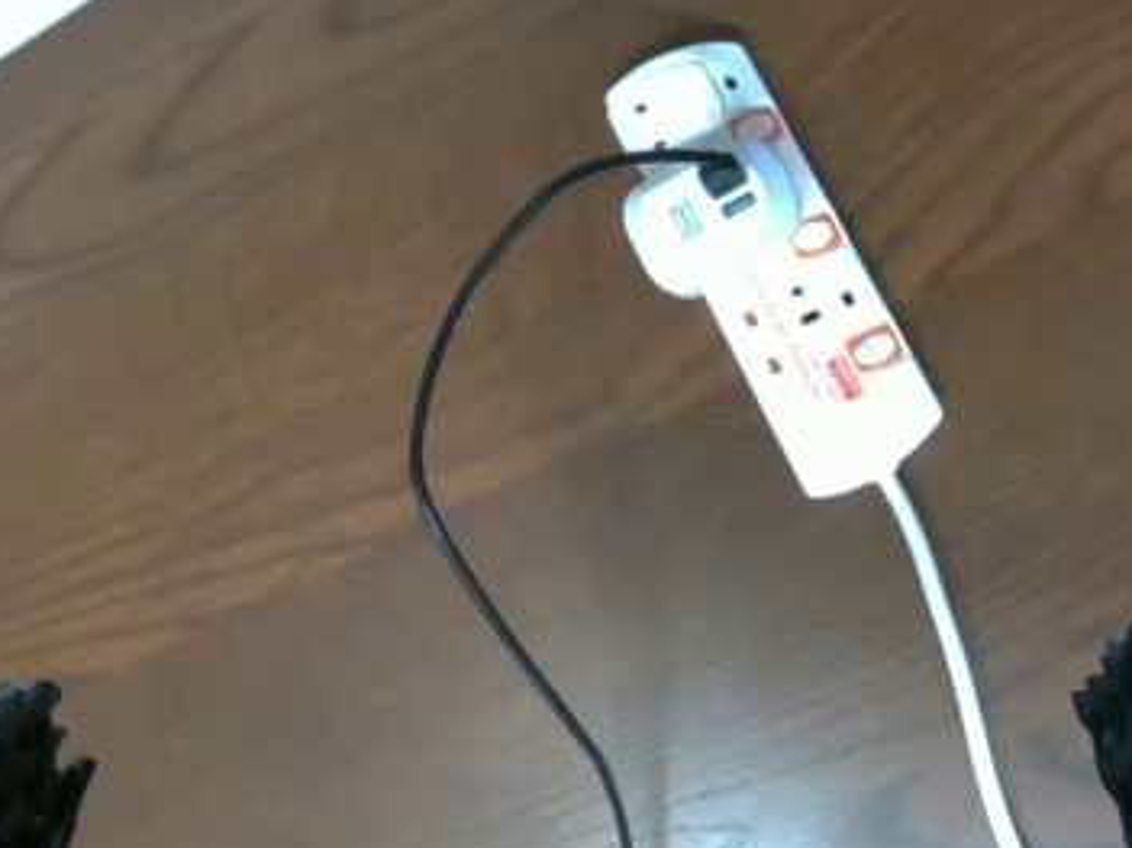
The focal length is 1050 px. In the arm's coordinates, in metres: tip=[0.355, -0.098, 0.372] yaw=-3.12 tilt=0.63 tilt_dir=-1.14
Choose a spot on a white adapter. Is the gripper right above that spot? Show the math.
White adapter: pixel (740, 240)
Spot straight below the gripper: (784, 559)
Gap right in the picture: about -0.010 m
Gap up in the picture: about 0.129 m
Picture right, in the arm's axes = (cos(yaw), sin(yaw)) = (cos(-3.12), sin(-3.12)) = (-1.000, -0.022)
Picture up, in the arm's axes = (-sin(yaw), cos(yaw)) = (0.022, -1.000)
Move = gap right * picture right + gap up * picture up = -0.010 * (-1.000, -0.022) + 0.129 * (0.022, -1.000) = (0.013, -0.129) m
New position = tip + move = (0.355, -0.098) + (0.013, -0.129) = (0.368, -0.227) m
Length of the move = sqrt(0.013^2 + (-0.129)^2) = 0.130 m
Lined up (within 0.02 m)? 0.130 >= 0.02, so no
